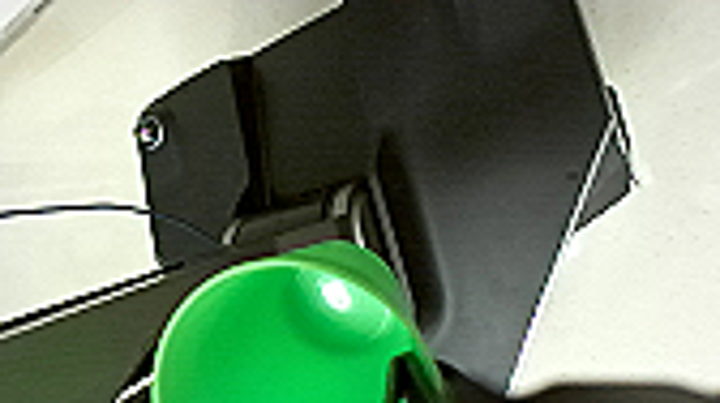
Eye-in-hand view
The distance between the lens and the green bowl at x=280, y=332 is 178 millimeters.
The depth of the surface at x=242, y=113 is 552 millimeters.
The camera sees the surface at x=713, y=160 at a depth of 556 millimeters.
